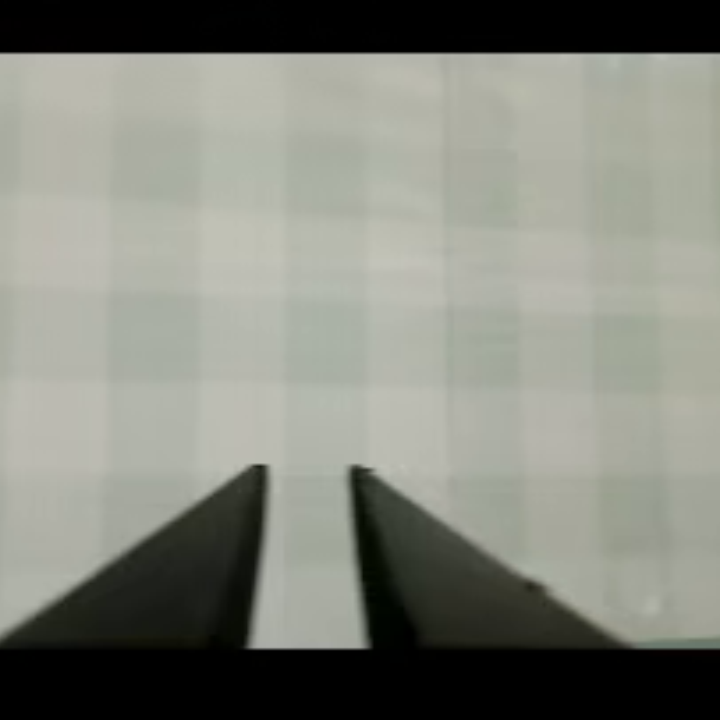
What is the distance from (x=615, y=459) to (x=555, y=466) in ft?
0.107

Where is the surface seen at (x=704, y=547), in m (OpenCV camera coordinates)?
(0.171, 0.094, 0.431)

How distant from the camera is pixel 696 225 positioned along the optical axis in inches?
17.12

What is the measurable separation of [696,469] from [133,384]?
0.278 metres

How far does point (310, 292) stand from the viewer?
0.378 meters

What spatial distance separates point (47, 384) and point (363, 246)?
0.490 ft

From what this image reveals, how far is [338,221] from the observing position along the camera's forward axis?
382mm

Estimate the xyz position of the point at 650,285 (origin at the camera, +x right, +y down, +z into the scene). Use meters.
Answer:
(0.143, -0.037, 0.427)

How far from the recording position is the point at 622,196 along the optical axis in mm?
424

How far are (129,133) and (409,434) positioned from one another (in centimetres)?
18.0

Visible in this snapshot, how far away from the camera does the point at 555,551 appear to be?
1.336ft

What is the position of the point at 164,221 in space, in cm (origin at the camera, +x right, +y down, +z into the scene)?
(-8.3, -5.9, 36.1)

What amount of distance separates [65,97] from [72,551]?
0.188m

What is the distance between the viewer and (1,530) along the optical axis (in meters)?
0.336

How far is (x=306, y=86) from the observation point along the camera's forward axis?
378 millimetres

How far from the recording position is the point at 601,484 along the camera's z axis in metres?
0.417

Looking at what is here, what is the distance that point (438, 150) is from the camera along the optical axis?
397 millimetres

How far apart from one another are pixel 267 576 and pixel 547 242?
0.666 ft
